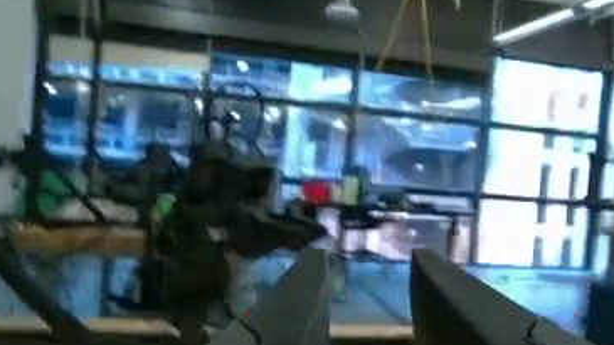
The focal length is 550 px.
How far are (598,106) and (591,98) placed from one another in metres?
0.097

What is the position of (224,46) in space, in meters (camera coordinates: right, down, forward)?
(-0.660, -1.019, 4.497)

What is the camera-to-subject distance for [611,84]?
15.301ft

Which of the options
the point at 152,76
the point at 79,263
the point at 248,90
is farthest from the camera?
the point at 248,90

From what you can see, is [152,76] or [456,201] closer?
[152,76]

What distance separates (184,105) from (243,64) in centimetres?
66.7

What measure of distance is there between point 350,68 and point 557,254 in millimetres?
2434

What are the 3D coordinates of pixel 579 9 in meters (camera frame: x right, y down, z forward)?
(2.279, -1.363, 4.499)

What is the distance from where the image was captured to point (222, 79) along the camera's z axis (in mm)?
4481

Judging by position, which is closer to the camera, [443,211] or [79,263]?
[79,263]

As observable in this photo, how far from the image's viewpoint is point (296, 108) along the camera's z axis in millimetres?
4586

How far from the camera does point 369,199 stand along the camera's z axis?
15.193 feet

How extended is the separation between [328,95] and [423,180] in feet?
3.595

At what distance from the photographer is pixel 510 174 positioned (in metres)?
4.711

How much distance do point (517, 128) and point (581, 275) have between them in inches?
55.47

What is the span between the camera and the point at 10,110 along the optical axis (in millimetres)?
3030

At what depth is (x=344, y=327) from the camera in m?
0.912

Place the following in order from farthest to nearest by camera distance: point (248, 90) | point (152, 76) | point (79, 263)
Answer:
point (248, 90) > point (152, 76) > point (79, 263)

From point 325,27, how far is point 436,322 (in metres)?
4.703

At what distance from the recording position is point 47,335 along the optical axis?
74.7 cm

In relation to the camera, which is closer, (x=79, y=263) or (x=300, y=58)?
(x=79, y=263)

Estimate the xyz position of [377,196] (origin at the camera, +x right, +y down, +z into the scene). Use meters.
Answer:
(0.609, 0.201, 4.680)

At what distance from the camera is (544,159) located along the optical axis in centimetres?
471.9
